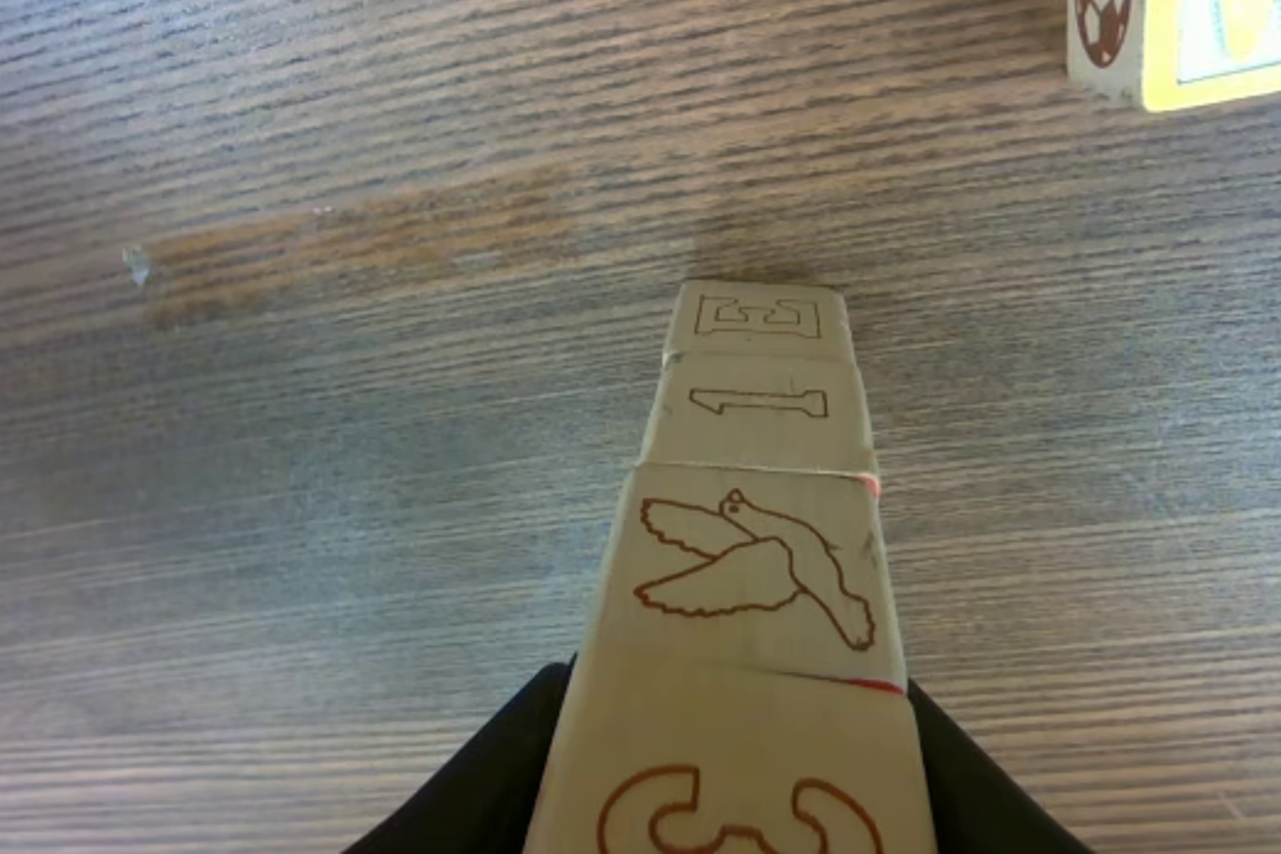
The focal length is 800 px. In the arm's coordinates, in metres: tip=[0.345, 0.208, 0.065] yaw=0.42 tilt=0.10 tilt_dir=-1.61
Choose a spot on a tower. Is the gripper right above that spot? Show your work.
Tower: pixel (757, 560)
Where the gripper would land: (742, 398)
Error right in the image: about 0.004 m
Error up in the image: about 0.023 m (as if seen from straight overhead; perspective puts the point's pixel below the landing spot)
Image right, in the arm's axes = (cos(yaw), sin(yaw)) = (cos(0.42), sin(0.42)) = (0.913, 0.408)
Image up, in the arm's axes = (-sin(yaw), cos(yaw)) = (-0.408, 0.913)
Move = error right * image right + error up * image up = 0.004 * (0.913, 0.408) + 0.023 * (-0.408, 0.913) = (-0.006, 0.023) m
Goal = tip + move = (0.345, 0.208) + (-0.006, 0.023) = (0.339, 0.231) m
Distance to move = sqrt((-0.006)^2 + 0.023^2) = 0.024 m
Lined up (within 0.02 m)? 0.024 >= 0.02, so no
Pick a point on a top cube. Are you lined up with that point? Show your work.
Top cube: pixel (732, 793)
Where the gripper would land: (742, 398)
Error right in the image: about 0.002 m
Error up in the image: about 0.022 m (as if seen from straight overhead; perspective puts the point's pixel below the landing spot)
Image right, in the arm's axes = (cos(yaw), sin(yaw)) = (cos(0.42), sin(0.42)) = (0.913, 0.408)
Image up, in the arm's axes = (-sin(yaw), cos(yaw)) = (-0.408, 0.913)
Move = error right * image right + error up * image up = 0.002 * (0.913, 0.408) + 0.022 * (-0.408, 0.913) = (-0.007, 0.021) m
Goal = tip + move = (0.345, 0.208) + (-0.007, 0.021) = (0.338, 0.229) m
Distance to move = sqrt((-0.007)^2 + 0.021^2) = 0.022 m
Lined up (within 0.02 m)? 0.022 >= 0.02, so no
